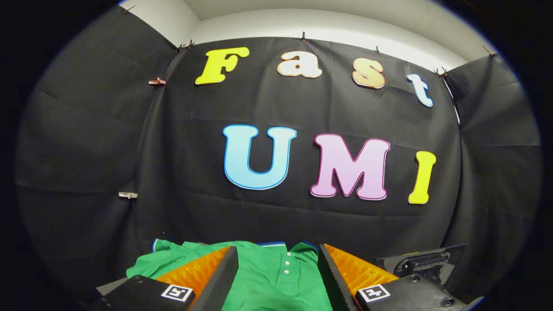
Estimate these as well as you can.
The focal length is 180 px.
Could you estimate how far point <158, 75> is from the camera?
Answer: Close to 83.2 cm.
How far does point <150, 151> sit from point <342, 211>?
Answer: Somewhere around 103.8 cm.
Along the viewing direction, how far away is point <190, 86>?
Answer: Roughly 88.7 cm from the viewpoint.
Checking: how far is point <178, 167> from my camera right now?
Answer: It's roughly 80.7 cm from the lens.
